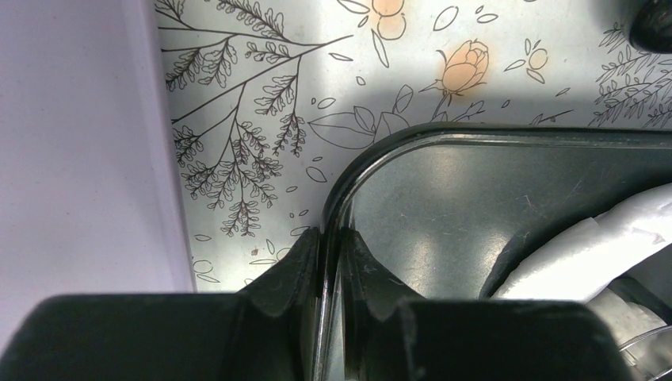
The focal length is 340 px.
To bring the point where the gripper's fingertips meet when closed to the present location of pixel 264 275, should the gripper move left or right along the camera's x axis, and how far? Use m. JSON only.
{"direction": "left", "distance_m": 0.017}

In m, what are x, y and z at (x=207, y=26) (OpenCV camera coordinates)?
(-0.039, -0.050, 0.101)

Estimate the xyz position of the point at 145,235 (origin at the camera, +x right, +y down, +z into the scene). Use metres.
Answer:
(-0.075, 0.016, 0.132)

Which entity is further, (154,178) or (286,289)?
(154,178)

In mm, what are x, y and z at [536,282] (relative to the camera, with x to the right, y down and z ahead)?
(105, 46, 179)

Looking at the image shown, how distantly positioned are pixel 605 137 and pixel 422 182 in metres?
0.084

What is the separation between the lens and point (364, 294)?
7.6 cm

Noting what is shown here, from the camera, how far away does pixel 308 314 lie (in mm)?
95

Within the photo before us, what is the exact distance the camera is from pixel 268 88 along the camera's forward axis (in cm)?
11.4

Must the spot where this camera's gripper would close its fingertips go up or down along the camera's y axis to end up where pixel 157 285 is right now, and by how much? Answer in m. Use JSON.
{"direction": "down", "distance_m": 0.021}

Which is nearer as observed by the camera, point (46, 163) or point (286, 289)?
point (286, 289)

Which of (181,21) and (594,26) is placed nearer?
(181,21)

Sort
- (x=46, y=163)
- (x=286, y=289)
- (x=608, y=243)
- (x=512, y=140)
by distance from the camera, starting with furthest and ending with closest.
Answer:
1. (x=608, y=243)
2. (x=512, y=140)
3. (x=46, y=163)
4. (x=286, y=289)

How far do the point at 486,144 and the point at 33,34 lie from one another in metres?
0.154

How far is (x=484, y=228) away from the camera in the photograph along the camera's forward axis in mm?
166

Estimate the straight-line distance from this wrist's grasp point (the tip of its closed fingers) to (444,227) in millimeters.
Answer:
54

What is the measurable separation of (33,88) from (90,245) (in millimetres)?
60

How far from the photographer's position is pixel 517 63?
0.126 m

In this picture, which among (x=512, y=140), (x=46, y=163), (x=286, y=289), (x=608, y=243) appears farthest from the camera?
(x=608, y=243)

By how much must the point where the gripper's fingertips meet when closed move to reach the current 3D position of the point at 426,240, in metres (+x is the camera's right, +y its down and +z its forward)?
(0.045, 0.004, 0.014)

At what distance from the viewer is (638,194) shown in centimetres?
17.0

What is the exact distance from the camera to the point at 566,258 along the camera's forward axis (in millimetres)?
172

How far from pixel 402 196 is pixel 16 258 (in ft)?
0.497

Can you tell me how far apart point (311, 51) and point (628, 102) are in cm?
13.9

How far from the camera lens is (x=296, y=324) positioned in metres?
0.069

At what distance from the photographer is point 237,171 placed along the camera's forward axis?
0.127 meters

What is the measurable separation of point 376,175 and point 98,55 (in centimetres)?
10.0
